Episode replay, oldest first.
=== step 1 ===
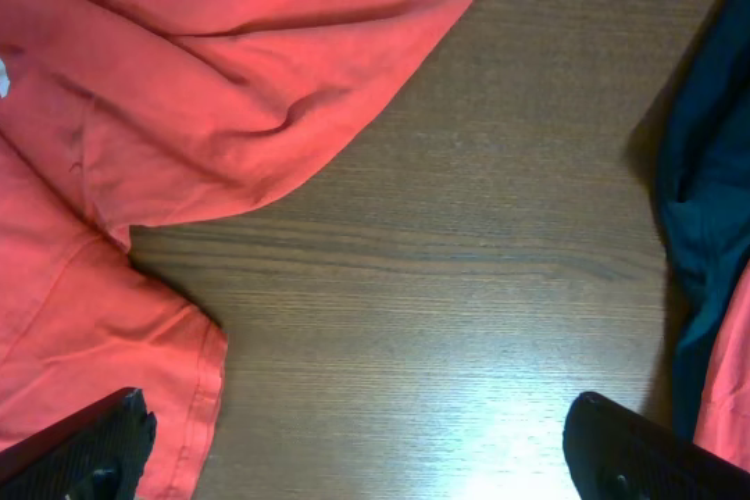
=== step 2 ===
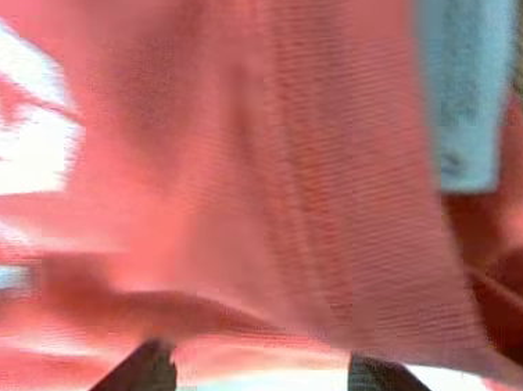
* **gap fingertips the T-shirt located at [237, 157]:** 5 cm
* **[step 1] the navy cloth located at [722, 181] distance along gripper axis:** 21 cm
